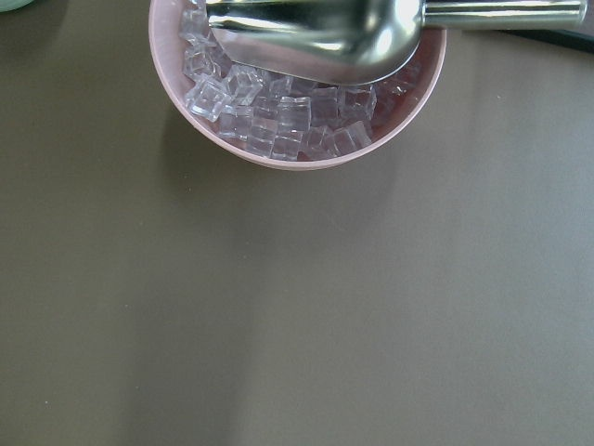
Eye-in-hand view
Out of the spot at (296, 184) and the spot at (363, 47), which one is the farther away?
The spot at (296, 184).
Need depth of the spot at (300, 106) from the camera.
0.319 m.
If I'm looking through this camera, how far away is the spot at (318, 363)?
0.349 m.
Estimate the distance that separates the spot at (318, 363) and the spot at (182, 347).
0.111 m.
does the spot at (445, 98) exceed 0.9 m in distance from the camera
Nope.
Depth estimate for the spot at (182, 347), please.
0.347 m.
